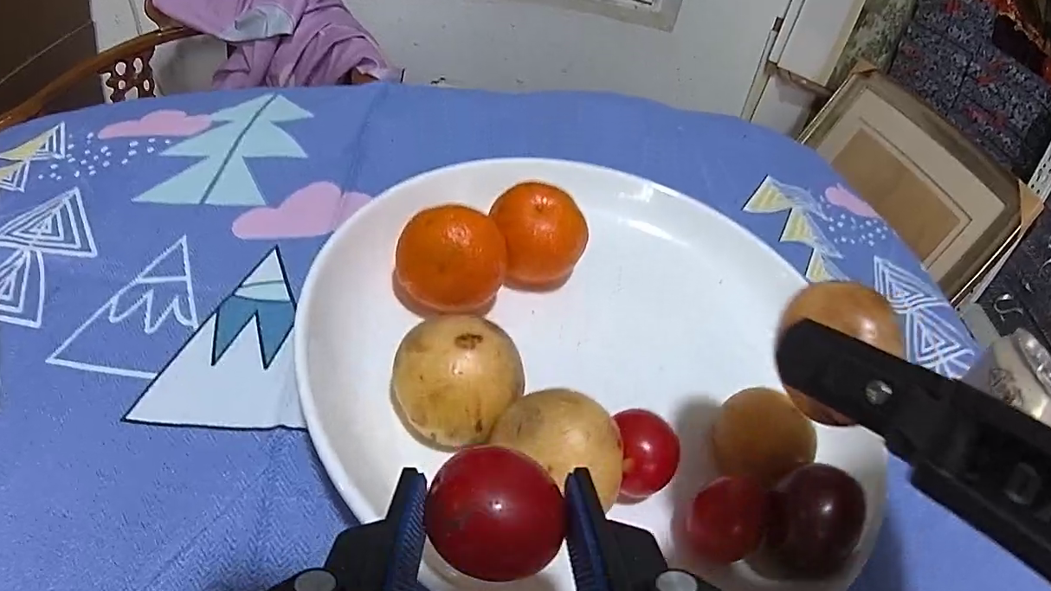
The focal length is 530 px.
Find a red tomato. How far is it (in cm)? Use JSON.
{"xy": [493, 508], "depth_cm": 10.4}
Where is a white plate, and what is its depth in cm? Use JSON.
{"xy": [667, 312], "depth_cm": 25.8}
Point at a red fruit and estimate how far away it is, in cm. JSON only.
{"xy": [725, 527], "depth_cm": 15.6}
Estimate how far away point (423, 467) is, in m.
0.18
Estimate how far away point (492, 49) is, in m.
1.08
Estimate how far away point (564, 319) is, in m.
0.24
